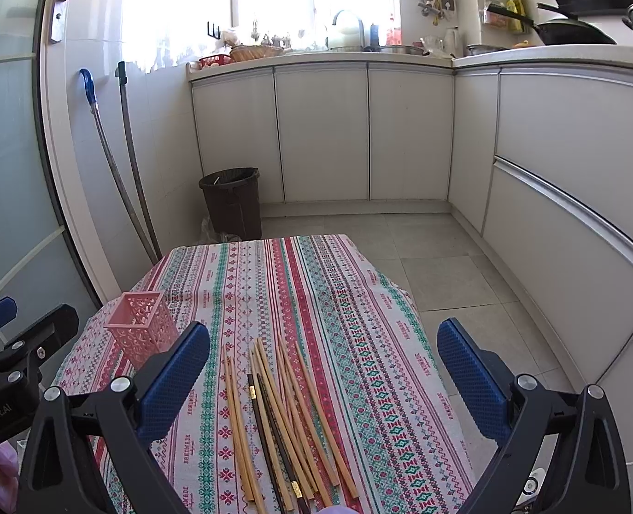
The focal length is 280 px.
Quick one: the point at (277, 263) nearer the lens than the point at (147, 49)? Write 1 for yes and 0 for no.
1
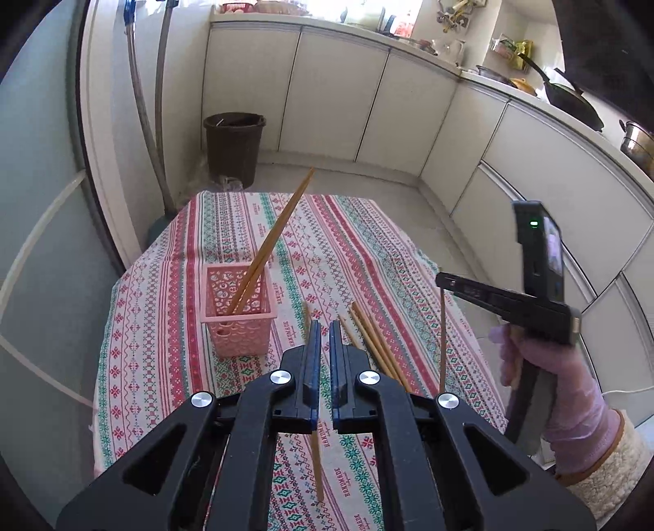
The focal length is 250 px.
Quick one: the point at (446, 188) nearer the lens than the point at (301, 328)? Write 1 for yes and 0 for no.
0
